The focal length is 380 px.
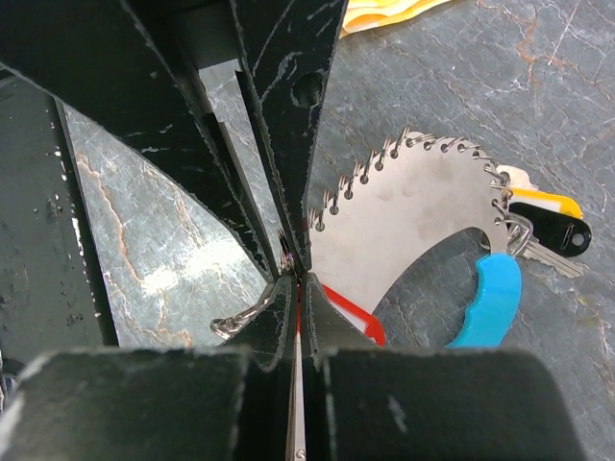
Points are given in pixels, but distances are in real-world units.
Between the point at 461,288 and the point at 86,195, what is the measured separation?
0.24 meters

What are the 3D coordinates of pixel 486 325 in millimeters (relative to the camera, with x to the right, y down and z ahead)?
(93, 48, 192)

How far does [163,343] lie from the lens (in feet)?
0.71

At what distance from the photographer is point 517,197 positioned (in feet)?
0.68

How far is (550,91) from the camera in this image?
226mm

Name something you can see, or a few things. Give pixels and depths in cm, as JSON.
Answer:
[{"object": "red-tagged key", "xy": [360, 317], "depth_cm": 15.9}]

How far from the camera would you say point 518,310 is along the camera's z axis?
0.20m

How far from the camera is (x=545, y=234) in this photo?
0.20m

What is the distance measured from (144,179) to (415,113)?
0.576 ft

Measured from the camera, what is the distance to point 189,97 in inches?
3.07

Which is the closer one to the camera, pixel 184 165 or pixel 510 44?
pixel 184 165

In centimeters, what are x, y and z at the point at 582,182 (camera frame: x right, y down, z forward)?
(15.8, -2.8, 21.2)

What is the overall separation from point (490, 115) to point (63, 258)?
0.28 meters

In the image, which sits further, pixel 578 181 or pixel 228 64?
pixel 228 64

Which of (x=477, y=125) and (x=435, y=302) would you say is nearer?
(x=435, y=302)

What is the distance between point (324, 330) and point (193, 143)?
53mm

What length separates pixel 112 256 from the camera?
0.23 m

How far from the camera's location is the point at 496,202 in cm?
18.7
